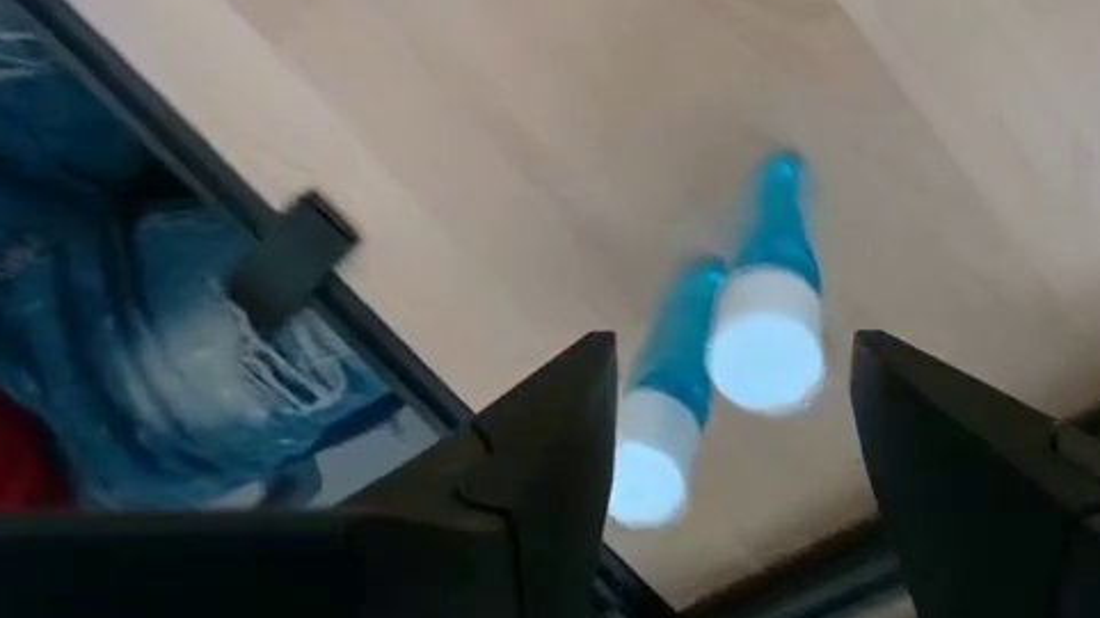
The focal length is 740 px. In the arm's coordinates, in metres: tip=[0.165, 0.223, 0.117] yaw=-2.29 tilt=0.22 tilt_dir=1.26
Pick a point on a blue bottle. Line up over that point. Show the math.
Blue bottle: at (767, 353)
Where the gripper would land: (781, 120)
Offset right in the picture ≈ 0.004 m
Offset up in the picture ≈ -0.021 m
Picture right, in the arm's axes = (cos(yaw), sin(yaw)) = (cos(-2.29), sin(-2.29)) = (-0.659, -0.752)
Picture up, in the arm's axes = (-sin(yaw), cos(yaw)) = (0.752, -0.659)
Move = offset right · picture right + offset up · picture up = 0.004 · (-0.659, -0.752) + (-0.021) · (0.752, -0.659) = (-0.018, 0.011) m
Goal = tip + move = (0.165, 0.223) + (-0.018, 0.011) = (0.147, 0.234) m
Length of the move = √((-0.018)² + 0.011²) = 0.021 m
Lined up before the move (within 0.02 m)? 0.021 ≥ 0.02, so no
